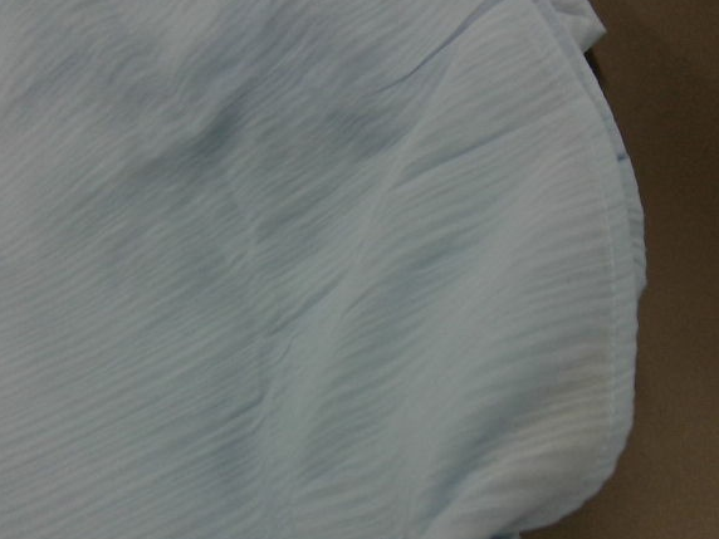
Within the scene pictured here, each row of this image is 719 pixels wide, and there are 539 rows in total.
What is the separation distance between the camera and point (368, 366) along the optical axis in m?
0.22

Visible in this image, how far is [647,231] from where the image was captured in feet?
0.78

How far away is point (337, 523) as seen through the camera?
0.21m

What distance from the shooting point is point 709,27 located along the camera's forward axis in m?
0.23

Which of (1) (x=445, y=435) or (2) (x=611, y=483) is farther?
(2) (x=611, y=483)

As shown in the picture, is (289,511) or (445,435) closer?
(445,435)

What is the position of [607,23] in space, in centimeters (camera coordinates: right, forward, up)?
(10.2, 23.8, 10.1)

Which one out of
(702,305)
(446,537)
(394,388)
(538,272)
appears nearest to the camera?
(446,537)

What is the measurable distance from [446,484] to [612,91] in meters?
0.17

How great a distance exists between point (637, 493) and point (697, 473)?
24 millimetres

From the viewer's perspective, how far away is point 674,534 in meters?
0.24

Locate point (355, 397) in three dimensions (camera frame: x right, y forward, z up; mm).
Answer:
(-2, 218, -48)

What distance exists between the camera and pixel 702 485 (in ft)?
0.78

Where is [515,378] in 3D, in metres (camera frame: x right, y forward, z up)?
(0.045, 0.169, -0.032)

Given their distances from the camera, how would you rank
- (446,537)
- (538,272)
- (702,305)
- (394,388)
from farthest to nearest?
1. (702,305)
2. (394,388)
3. (538,272)
4. (446,537)

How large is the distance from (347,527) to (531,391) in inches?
3.57

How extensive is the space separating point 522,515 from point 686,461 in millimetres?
117

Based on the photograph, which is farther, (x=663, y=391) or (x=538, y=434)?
(x=663, y=391)

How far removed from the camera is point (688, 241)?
0.23 m

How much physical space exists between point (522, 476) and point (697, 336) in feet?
0.40

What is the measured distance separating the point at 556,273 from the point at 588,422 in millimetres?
45

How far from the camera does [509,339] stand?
0.17 meters

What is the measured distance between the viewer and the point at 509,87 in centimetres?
22.3
